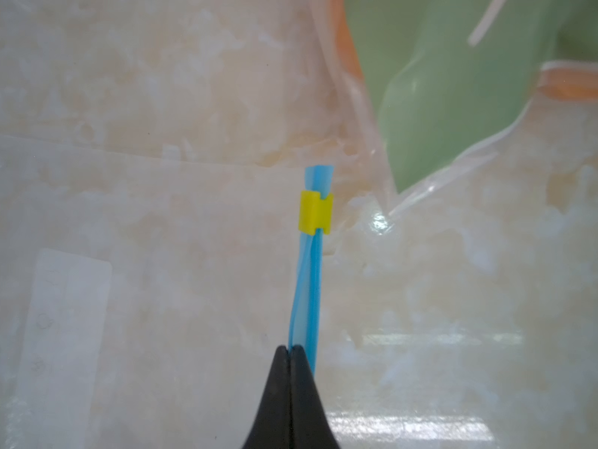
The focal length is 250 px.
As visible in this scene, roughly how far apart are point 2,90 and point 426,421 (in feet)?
1.05

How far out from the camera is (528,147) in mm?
136

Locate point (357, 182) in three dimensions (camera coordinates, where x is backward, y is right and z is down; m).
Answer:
(-0.142, 0.032, -0.022)

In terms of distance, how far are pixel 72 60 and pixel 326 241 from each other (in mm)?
193

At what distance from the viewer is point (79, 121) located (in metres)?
0.15

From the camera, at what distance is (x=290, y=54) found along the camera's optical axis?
14.4cm

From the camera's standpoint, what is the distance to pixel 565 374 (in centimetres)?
13.6

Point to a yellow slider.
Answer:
[315,212]

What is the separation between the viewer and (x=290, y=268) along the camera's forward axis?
5.68 inches

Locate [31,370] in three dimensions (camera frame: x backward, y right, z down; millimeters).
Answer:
(-154, -168, 85)

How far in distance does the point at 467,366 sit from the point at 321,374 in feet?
0.25

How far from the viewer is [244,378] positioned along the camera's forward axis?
14.6 centimetres

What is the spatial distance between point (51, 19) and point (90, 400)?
0.23m

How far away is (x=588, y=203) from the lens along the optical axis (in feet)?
0.44

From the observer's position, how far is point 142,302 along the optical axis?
15.0cm
